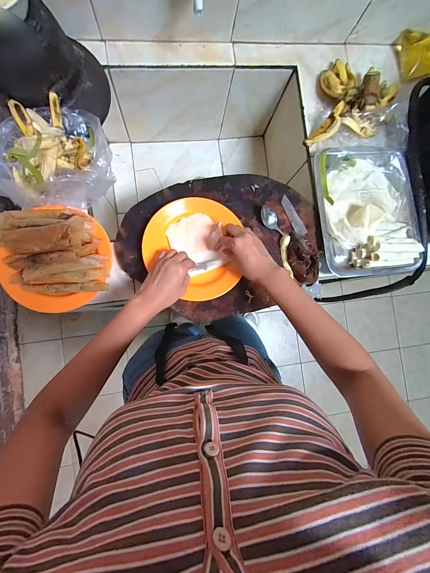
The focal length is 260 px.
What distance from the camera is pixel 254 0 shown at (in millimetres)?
559

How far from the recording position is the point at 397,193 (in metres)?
0.619

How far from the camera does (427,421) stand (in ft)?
5.103

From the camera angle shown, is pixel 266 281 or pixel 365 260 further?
pixel 365 260

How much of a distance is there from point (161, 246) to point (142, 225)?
0.064 m

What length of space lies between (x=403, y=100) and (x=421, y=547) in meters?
0.821

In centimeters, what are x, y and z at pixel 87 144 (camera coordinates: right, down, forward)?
(-27.1, -30.4, 55.7)

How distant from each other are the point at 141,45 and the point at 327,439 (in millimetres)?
828

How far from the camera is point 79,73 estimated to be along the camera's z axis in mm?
519

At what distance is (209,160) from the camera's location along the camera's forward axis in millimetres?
896

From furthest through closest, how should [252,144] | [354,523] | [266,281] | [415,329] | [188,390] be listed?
[415,329] → [252,144] → [266,281] → [188,390] → [354,523]

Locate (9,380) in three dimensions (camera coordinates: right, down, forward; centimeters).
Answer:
(-87.1, 39.7, 110.5)

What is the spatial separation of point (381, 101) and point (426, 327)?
1370 millimetres

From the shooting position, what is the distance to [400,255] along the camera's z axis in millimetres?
596

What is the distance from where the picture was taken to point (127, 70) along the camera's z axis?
0.607 m

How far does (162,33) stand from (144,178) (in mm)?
370

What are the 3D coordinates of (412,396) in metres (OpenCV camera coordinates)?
(1.101, 0.615, 1.457)

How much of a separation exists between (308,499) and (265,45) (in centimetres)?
87.4

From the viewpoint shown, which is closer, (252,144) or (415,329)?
(252,144)

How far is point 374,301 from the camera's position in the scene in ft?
4.673

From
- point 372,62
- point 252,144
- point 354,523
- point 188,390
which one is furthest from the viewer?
point 252,144

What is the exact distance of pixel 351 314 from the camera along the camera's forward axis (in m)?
1.440

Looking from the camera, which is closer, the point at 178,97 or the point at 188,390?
the point at 188,390
